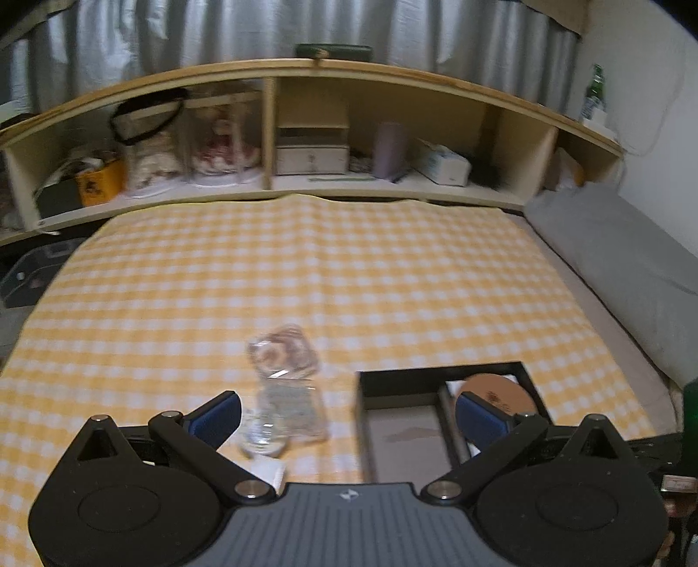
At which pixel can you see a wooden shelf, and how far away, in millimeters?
(306,70), 479 millimeters

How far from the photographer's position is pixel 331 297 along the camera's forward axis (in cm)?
47.7

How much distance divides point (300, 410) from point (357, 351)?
0.120 m

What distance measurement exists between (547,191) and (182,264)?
893 millimetres

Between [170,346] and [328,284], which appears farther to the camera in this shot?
[328,284]

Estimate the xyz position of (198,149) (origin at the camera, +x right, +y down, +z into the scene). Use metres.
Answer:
(-0.357, -0.403, 0.640)

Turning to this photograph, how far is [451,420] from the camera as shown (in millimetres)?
312

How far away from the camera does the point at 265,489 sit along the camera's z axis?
0.061 m

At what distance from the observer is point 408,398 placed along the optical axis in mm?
352

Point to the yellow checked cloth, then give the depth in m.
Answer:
[306,271], 0.502 m

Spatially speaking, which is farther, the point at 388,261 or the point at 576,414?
the point at 388,261

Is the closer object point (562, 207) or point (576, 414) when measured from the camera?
point (576, 414)

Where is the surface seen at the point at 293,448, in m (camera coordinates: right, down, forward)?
(-0.056, 0.134, 0.314)

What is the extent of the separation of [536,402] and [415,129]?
818mm

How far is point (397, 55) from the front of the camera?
70.8 centimetres

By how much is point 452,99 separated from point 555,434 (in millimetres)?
992

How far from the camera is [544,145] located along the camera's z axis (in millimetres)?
661

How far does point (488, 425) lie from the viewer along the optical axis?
0.354 ft

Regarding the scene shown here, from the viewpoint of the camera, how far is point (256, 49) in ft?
2.082
